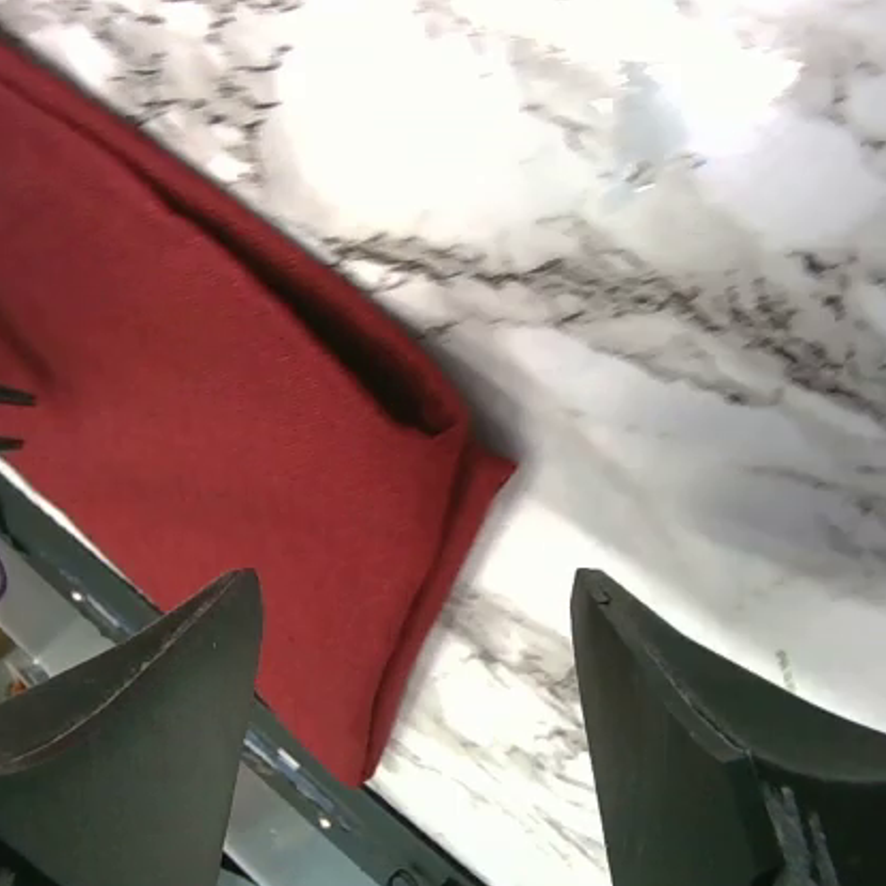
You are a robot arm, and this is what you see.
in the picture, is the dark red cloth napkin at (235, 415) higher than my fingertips Yes.
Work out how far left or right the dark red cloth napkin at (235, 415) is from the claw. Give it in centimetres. I'd say 5.3 cm left.
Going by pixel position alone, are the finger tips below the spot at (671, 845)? No.
